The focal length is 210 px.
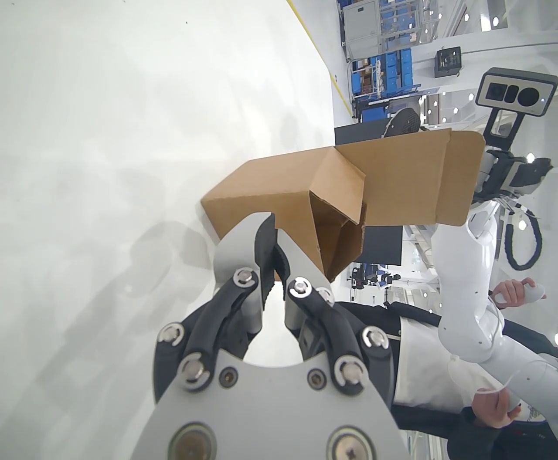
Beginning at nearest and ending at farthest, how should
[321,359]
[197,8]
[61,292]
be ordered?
[321,359] < [61,292] < [197,8]

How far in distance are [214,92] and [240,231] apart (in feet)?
0.436

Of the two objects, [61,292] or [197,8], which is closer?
[61,292]

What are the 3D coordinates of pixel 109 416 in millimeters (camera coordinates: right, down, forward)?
(-83, 94, 97)

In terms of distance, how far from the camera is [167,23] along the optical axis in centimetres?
12.6

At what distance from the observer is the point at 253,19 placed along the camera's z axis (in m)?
0.212

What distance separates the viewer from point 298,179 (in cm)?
14.1

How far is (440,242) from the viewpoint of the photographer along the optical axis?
0.345m

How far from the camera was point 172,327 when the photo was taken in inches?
2.89

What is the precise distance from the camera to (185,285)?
14.3 cm

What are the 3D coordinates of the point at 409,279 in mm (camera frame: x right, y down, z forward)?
(3922, 1339, 5808)

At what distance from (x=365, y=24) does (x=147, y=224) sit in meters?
6.611

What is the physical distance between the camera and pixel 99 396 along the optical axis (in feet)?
0.308

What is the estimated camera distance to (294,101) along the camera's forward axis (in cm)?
31.4

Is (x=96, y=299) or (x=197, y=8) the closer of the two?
(x=96, y=299)

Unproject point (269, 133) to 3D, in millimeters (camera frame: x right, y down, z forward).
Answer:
(-3, -119, 248)

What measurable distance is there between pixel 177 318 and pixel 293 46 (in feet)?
1.304

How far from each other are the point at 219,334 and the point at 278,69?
0.319 m

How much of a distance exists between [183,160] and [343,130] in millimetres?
1110

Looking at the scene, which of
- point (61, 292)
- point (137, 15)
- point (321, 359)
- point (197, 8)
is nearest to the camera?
point (321, 359)

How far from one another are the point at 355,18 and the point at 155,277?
6671 millimetres

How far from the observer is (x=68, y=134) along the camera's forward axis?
86mm
